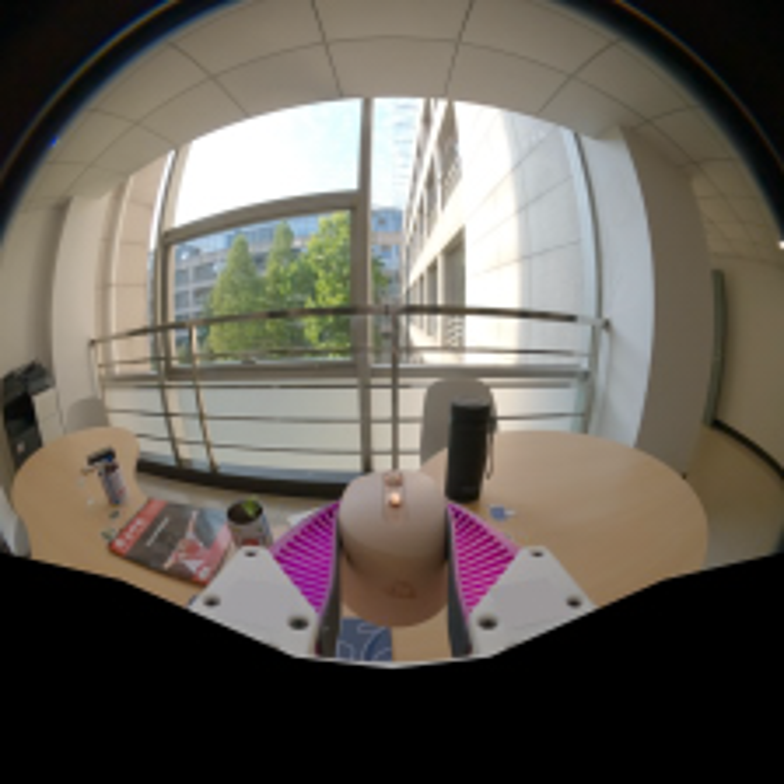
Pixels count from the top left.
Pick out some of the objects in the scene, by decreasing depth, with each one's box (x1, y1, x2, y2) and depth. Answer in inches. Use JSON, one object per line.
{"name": "gray chair", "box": [420, 378, 497, 462], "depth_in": 52.6}
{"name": "black cylindrical speaker", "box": [444, 399, 494, 500], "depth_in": 22.1}
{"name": "red and black magazine", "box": [108, 500, 231, 584], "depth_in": 16.3}
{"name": "small potted plant", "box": [228, 497, 273, 546], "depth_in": 16.0}
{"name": "blue patterned mouse pad", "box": [336, 616, 392, 662], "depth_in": 11.1}

